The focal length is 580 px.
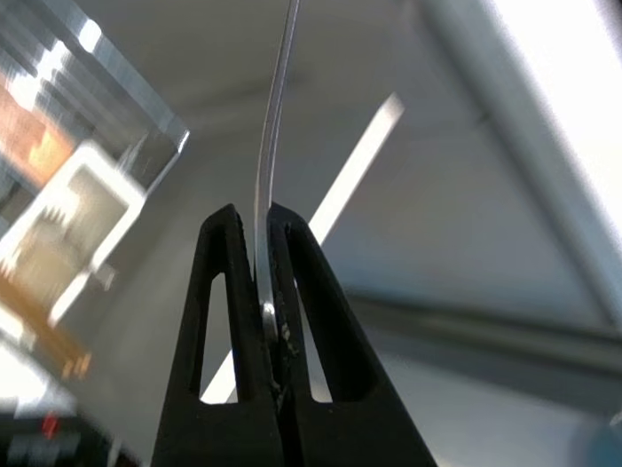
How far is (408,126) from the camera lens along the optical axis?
52.9cm

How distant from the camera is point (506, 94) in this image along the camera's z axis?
0.451 meters

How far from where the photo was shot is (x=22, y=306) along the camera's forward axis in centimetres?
47.8

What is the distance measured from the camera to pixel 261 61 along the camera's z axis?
54.9 cm

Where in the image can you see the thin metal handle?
[277,106]

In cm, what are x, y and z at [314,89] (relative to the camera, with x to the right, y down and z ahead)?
(0.0, -13.2, 53.9)

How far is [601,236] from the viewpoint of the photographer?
0.548m

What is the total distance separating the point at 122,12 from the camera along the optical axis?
22.03 inches

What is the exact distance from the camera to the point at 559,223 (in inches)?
21.61

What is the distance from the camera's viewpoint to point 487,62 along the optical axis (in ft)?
1.423
